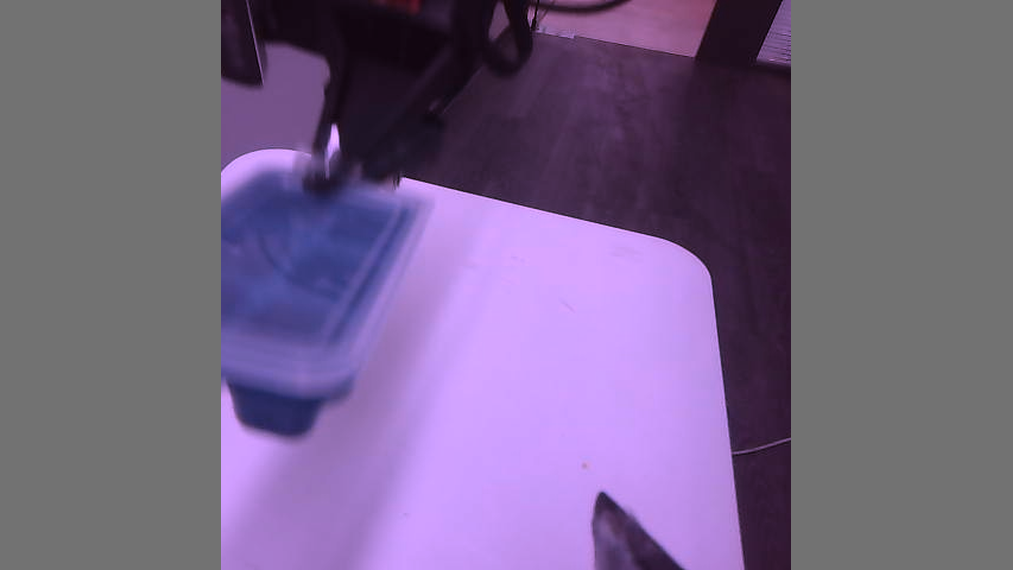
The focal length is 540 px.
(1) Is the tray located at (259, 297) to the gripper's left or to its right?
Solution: left
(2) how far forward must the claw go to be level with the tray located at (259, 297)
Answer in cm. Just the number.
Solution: 8
